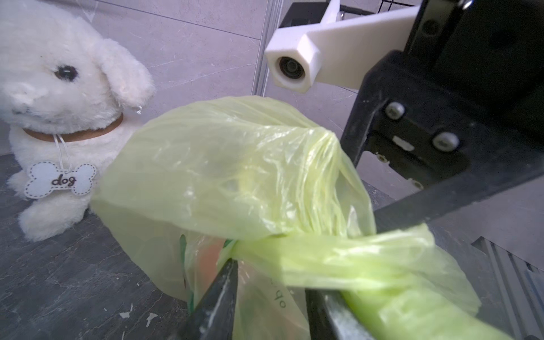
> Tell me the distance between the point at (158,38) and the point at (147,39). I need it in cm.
Best guess: 2.4 centimetres.
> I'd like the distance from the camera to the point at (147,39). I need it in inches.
15.8 inches from the camera.
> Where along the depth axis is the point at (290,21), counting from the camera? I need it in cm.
The depth is 12.3 centimetres.
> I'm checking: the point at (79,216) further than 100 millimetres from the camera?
Yes.
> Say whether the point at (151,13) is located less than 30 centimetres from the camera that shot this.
No.
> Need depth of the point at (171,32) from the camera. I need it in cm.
Estimated at 42.8 centimetres.
